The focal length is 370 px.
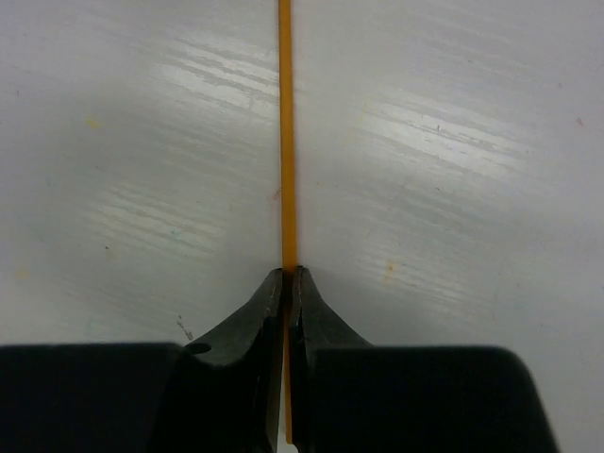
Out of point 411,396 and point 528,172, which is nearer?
point 411,396

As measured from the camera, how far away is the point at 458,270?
150 millimetres

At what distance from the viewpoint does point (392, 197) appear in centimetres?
14.5

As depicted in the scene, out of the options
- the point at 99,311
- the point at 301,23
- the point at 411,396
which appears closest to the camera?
the point at 411,396

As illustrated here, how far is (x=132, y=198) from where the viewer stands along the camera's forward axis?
14.7 cm

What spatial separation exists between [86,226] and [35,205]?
0.072ft

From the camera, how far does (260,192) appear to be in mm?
146

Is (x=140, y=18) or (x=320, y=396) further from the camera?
(x=140, y=18)

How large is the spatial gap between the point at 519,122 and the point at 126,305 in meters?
0.172

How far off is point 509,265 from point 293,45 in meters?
0.120

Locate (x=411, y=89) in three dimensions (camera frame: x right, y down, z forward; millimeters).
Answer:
(40, -52, 137)

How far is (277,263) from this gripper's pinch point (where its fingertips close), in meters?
0.008

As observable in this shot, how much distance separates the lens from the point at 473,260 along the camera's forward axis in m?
0.149

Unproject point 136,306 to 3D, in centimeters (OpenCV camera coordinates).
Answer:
(-7.0, 3.2, 15.6)

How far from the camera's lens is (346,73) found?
137mm

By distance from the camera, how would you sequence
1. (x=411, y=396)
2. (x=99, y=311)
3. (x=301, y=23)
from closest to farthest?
(x=411, y=396) < (x=301, y=23) < (x=99, y=311)

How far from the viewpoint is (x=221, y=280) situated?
0.153 m

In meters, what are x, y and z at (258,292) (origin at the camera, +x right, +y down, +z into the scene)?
(-0.014, 0.019, 0.114)

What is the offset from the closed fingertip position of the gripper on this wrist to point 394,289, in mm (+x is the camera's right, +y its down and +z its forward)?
(42, 5, 3)

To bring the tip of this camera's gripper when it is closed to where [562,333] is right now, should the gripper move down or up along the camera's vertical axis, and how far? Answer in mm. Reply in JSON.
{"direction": "down", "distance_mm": 24}

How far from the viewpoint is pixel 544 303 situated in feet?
0.498

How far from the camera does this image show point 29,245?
15.2cm

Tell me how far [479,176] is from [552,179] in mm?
28

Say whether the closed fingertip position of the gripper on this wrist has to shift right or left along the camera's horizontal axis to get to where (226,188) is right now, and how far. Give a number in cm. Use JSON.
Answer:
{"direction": "left", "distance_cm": 2.5}

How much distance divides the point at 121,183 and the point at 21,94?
4.9 cm

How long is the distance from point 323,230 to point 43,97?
4.67 inches
